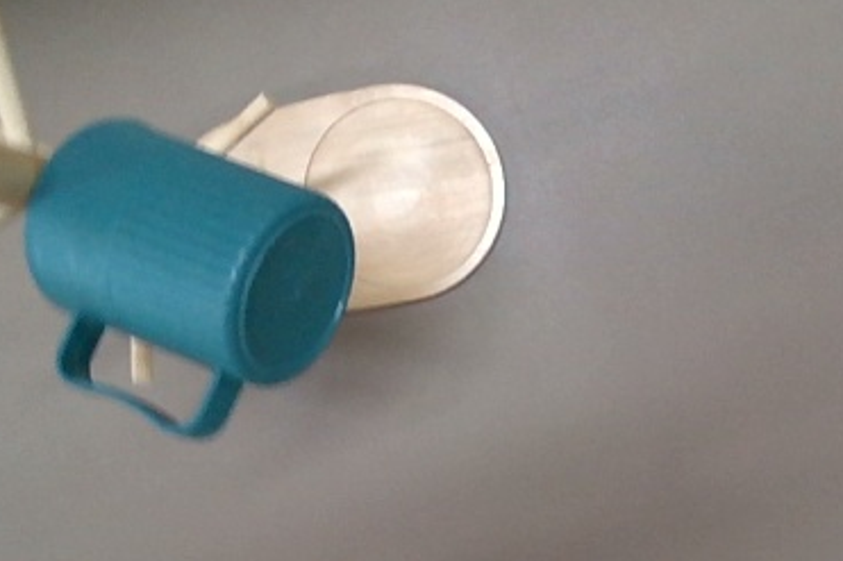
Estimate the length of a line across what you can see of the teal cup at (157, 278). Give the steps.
Real size: about 12.0 cm
Edge pixels: (26, 227), (327, 345)
Apparent size = sqrt((327 - 26)^2 + (345 - 227)^2) = 323 px
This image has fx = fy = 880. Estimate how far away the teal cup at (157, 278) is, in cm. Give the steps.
Distance from the camera = focal length * real size / apparent size = 880 * 12.0 / 323 = 32.7 cm
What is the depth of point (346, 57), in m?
0.56
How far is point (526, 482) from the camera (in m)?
0.58
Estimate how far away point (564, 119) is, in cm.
56.1
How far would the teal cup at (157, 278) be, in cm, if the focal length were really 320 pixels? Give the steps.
Distance from the camera = focal length * real size / apparent size = 320 * 12.0 / 323 = 11.9 cm
